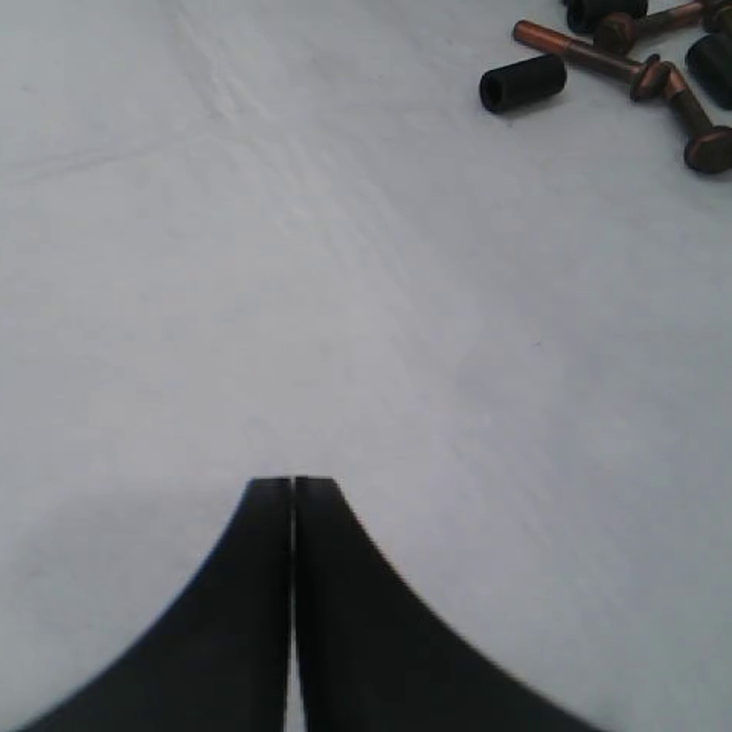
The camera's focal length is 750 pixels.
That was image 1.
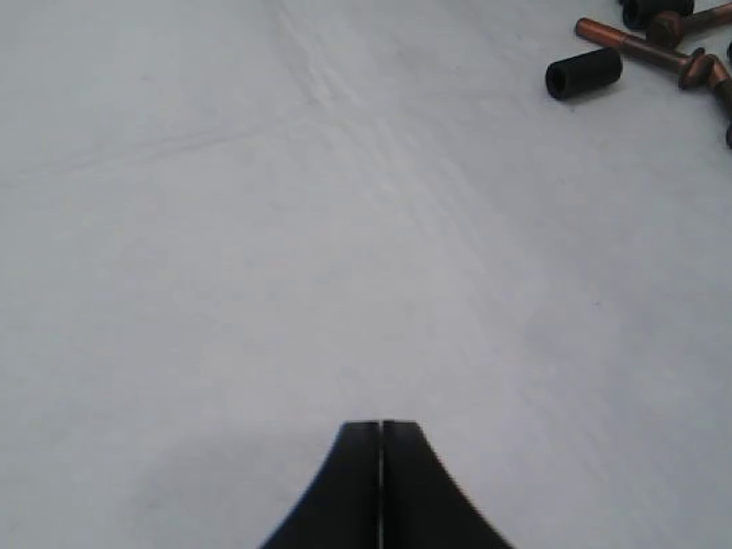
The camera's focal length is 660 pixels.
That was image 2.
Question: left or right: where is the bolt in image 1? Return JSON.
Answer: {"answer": "right"}

